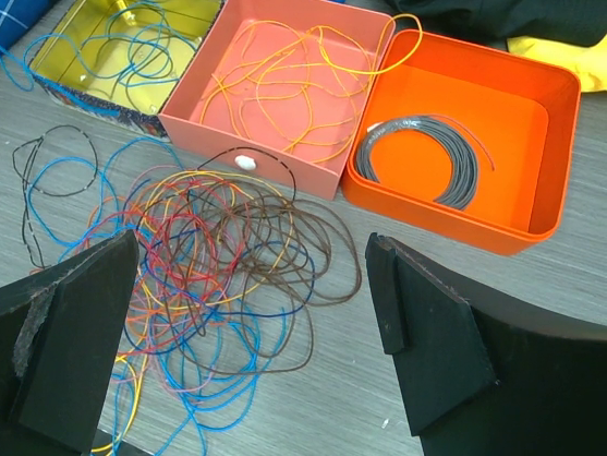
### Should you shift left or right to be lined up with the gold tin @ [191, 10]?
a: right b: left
b

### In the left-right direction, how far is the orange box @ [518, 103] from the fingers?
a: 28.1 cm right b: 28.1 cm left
a

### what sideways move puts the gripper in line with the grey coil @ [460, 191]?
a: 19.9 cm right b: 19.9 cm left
a

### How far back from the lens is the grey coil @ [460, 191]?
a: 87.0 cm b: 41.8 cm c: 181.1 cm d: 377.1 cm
b

